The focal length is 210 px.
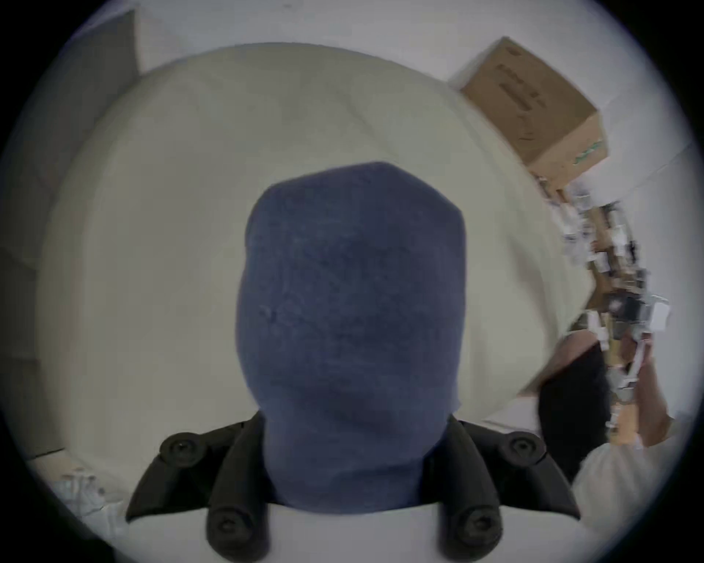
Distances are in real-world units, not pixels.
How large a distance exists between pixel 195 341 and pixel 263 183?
177 mm

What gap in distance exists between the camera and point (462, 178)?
32.7cm

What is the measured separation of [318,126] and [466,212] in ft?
0.88

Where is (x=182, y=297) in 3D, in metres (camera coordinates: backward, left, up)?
(-0.149, 0.154, -0.014)

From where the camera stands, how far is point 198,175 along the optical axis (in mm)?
180

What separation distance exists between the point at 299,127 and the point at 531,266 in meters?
0.50

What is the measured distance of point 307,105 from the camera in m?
0.27

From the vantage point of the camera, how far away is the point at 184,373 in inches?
5.40

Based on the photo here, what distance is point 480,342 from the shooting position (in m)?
0.24

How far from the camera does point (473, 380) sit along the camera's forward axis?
25.7 cm

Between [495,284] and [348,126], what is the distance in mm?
337

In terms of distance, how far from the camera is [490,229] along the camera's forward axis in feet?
1.00

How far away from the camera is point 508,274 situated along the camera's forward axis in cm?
28.9

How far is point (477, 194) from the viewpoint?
0.33 m

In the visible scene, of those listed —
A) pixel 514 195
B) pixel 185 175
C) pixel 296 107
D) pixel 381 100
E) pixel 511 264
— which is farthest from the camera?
pixel 514 195

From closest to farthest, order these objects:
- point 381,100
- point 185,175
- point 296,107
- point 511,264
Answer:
point 185,175 < point 296,107 < point 511,264 < point 381,100

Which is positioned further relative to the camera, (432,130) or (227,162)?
(432,130)

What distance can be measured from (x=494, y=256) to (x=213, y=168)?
0.42 metres

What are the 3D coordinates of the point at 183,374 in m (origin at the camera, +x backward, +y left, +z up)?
(-0.136, 0.154, -0.084)

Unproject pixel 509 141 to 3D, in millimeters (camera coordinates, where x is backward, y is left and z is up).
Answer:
(-622, -716, 643)

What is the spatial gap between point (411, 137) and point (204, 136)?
345 millimetres

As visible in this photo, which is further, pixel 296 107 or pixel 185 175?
pixel 296 107
